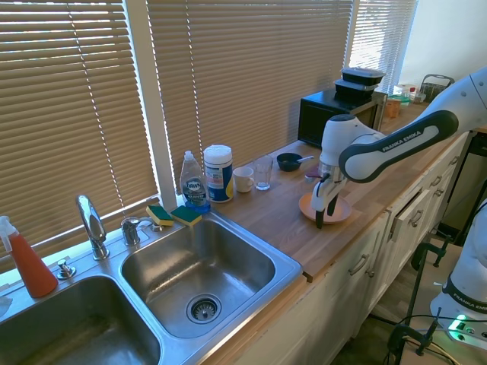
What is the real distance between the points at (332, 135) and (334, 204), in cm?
27.2
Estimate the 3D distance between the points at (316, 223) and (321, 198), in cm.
13.8
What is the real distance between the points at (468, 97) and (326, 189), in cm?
37.6
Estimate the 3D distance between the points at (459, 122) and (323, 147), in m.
0.32
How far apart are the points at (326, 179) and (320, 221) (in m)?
0.15
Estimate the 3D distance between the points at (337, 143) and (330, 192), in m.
0.16
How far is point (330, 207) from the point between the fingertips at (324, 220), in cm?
4.8
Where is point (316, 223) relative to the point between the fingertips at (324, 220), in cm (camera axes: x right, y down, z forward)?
-3.6, 0.8, -3.5
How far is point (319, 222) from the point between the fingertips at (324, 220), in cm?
5.7
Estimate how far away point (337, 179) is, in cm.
86.9
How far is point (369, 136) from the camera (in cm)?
78.3
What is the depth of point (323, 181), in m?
0.85
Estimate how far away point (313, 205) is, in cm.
87.3
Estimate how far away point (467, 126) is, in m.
0.64
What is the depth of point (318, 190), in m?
0.84
